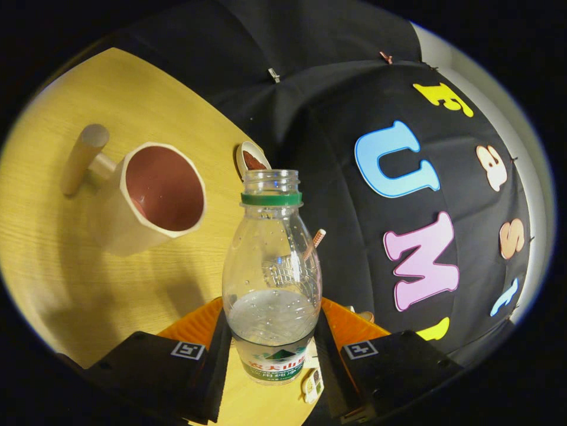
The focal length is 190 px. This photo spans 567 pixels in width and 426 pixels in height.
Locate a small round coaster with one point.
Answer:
(249, 158)

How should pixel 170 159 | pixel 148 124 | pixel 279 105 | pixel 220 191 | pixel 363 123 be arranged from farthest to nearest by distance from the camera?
pixel 279 105
pixel 363 123
pixel 220 191
pixel 148 124
pixel 170 159

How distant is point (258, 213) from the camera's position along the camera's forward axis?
9.5 cm

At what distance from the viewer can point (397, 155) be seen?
1.932 ft

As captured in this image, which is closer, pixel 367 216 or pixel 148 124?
pixel 148 124

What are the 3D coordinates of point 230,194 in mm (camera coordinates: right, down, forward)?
(-132, -54, 471)

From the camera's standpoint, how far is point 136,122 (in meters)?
0.236

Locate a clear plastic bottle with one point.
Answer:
[271, 266]

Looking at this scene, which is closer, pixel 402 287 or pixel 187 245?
pixel 187 245

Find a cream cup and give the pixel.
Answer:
(153, 198)

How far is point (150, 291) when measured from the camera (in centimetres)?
17.4

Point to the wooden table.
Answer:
(70, 248)

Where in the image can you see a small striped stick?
(316, 241)

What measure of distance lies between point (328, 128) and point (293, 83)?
1.245 ft

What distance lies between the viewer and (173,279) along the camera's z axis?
217mm

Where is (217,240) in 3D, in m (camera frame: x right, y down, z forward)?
(-0.125, 0.059, 0.349)

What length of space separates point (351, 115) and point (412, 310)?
900mm

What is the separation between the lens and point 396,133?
1.957ft

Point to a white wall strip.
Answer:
[519, 142]

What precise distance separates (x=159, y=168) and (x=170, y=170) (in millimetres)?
11

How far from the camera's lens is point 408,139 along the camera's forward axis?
0.578 meters

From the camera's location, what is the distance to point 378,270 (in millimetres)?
568

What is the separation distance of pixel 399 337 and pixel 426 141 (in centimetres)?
80.5
